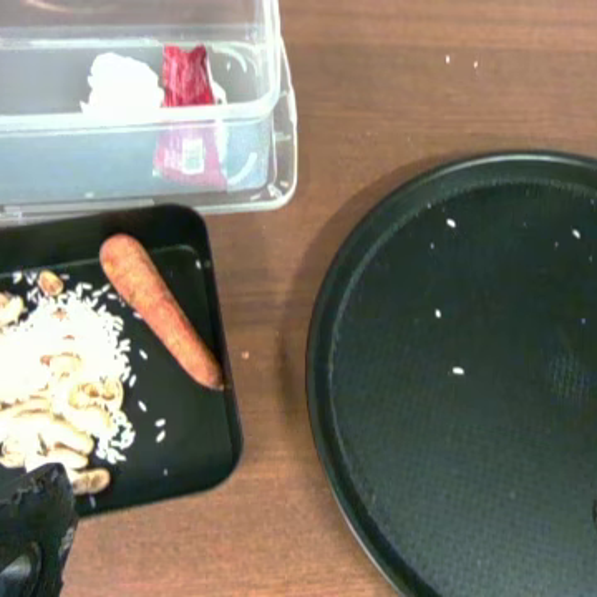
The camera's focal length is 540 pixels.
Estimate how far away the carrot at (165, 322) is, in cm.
35.6
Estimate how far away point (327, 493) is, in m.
0.33
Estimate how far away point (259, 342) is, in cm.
36.7
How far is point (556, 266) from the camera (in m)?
0.41
